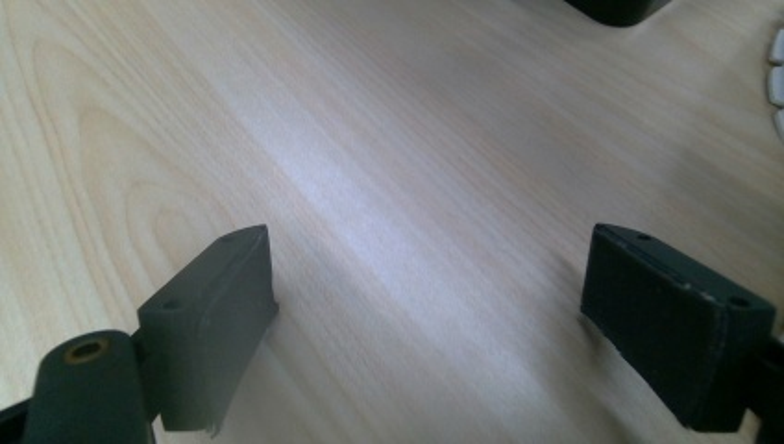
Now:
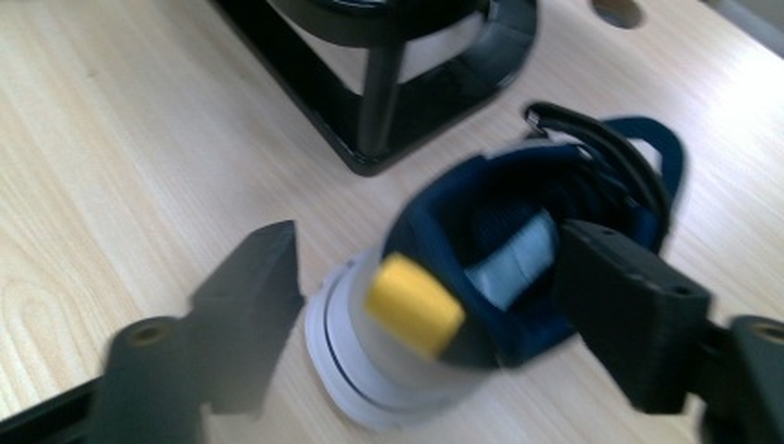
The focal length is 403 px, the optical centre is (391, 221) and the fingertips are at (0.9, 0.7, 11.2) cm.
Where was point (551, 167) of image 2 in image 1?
out of view
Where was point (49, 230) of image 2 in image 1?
[178, 116]
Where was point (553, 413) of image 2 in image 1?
out of view
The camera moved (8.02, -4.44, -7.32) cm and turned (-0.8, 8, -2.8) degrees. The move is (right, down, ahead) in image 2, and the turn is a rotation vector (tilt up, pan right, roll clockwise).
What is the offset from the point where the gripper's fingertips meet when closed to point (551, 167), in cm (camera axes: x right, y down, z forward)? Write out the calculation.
Same point in image 1: out of view, so can't triangulate
Estimated depth ≈ 13.8 cm
Right of the camera = (x - centre x) × depth / focal length = (551 - 391) × 13.8 / 403 = 5.5 cm
Down from the camera = (y - centre y) × depth / focal length = (167 - 221) × 13.8 / 403 = -1.8 cm
From the fingertips = (right, down, depth) - fingertips = (5.5, -1.8, 13.8) - (0.9, 0.7, 11.2) = (4.6, -2.5, 2.6) cm
Would closing now pinch that exact spot? no
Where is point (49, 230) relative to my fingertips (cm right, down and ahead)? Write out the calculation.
Same point in image 1: (178, 116)
Lens distortion: small
Without the rotation = (178, 116) rotated by (0.8, -8, 2.8) degrees = (105, 87)
Parallax in y = 87 - 230 = -143 px
Pixels from centre = 87 - 221 = -134 px
Depth = (focal length × move down - pixels from centre × move ahead) / parallax = (403 × (-4.44) - (-134) × (-7.32)) / (-143) = (-1789.32 - 980.88) / (-143) = -2770.2 / (-143) = 19.4 cm
Right of the camera ≈ -16.7 cm
Down from the camera ≈ 0.4 cm
From the fingertips = (right, down, depth) - fingertips = (-16.7, 0.4, 19.4) - (0.9, 0.7, 11.2) = (-17.6, -0.3, 8.2) cm
Would closing now pinch that exact spot? no
